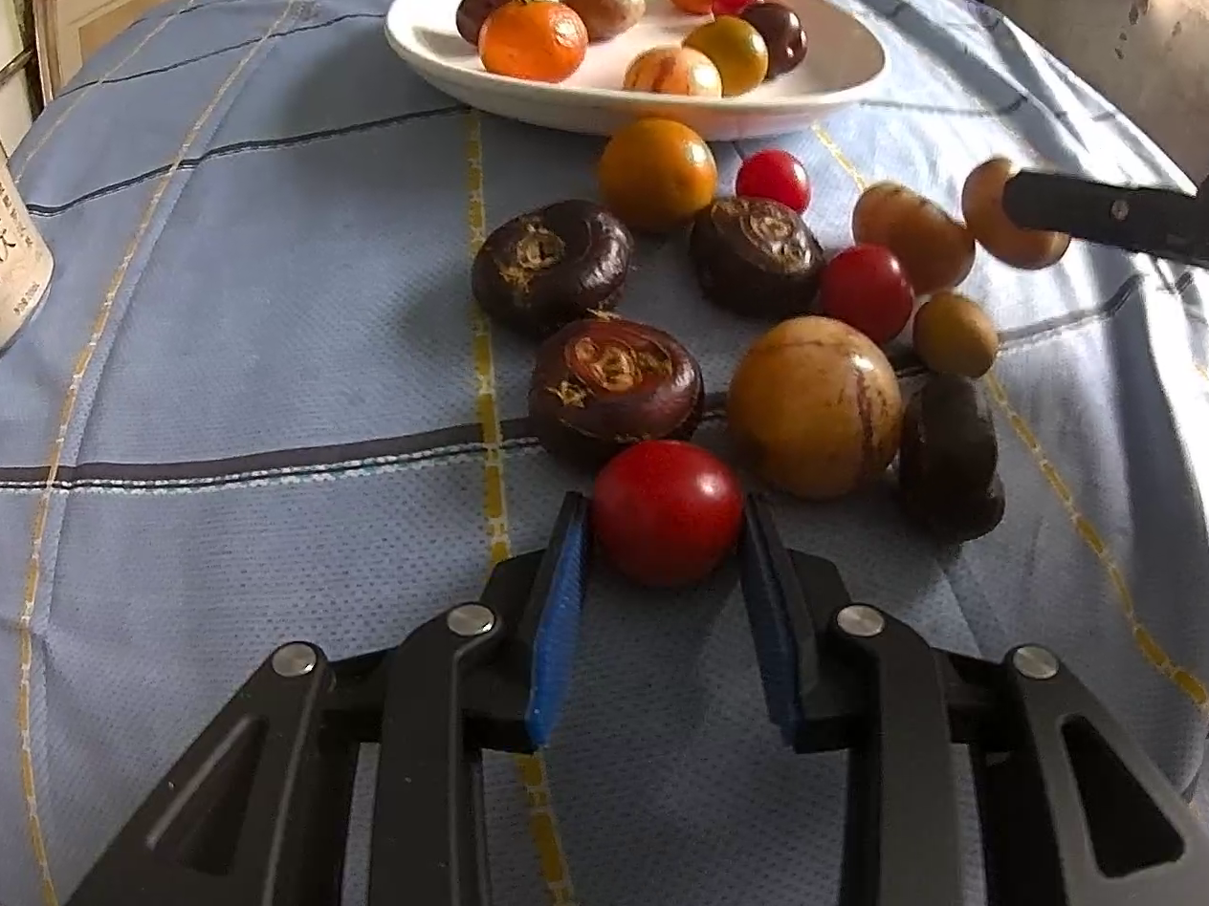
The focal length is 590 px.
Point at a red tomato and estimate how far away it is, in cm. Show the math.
Location: (666, 510)
Edge pixels: (592, 510), (743, 517)
Span in the image = √((743 − 592)² + (517 − 510)²) = 151 px
True span ≈ 3.0 cm
Depth = focal length × true span / span in the image = 590 × 3.0 / 151 = 11.7 cm
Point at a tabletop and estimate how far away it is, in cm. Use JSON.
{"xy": [289, 271], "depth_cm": 17.0}
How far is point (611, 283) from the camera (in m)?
0.162
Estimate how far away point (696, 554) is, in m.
0.109
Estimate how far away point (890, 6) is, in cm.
42.1
